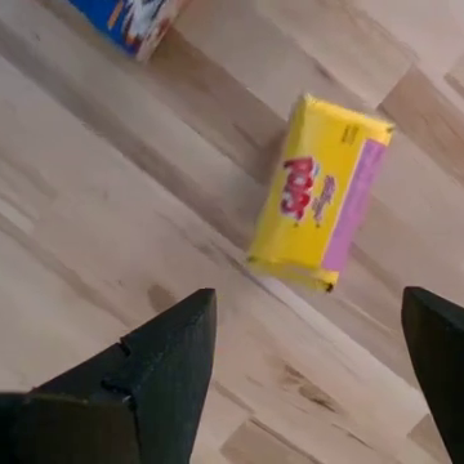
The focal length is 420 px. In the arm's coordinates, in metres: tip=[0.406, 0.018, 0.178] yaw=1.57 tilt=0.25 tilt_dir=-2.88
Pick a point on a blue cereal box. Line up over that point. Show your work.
Blue cereal box: pixel (133, 19)
Spot straight below the gripper: (311, 263)
Gap right in the picture ≈ -0.099 m
Gap up in the picture ≈ 0.123 m
Picture right, in the arm's axes = (cos(yaw), sin(yaw)) = (cos(1.57), sin(1.57)) = (0.001, 1.000)
Picture up, in the arm's axes = (-sin(yaw), cos(yaw)) = (-1.000, 0.001)
Move = gap right × picture right + gap up × picture up = -0.099 × (0.001, 1.000) + 0.123 × (-1.000, 0.001) = (-0.123, -0.099) m
Target = tip + move = (0.406, 0.018) + (-0.123, -0.099) = (0.283, -0.081) m
Length of the move = √((-0.123)² + (-0.099)²) = 0.158 m
Already lined up (within 0.02 m)? 0.158 ≥ 0.02, so no
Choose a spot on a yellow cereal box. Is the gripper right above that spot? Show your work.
Yellow cereal box: pixel (337, 142)
Spot straight below the gripper: (311, 263)
Gap right in the picture ≈ 0.009 m
Gap up in the picture ≈ 0.047 m
Picture right, in the arm's axes = (cos(yaw), sin(yaw)) = (cos(1.57), sin(1.57)) = (0.001, 1.000)
Picture up, in the arm's axes = (-sin(yaw), cos(yaw)) = (-1.000, 0.001)
Move = gap right × picture right + gap up × picture up = 0.009 × (0.001, 1.000) + 0.047 × (-1.000, 0.001) = (-0.047, 0.009) m
Target = tip + move = (0.406, 0.018) + (-0.047, 0.009) = (0.359, 0.027) m
Length of the move = √((-0.047)² + 0.009²) = 0.048 m
Lined up (within 0.02 m)? 0.048 ≥ 0.02, so no
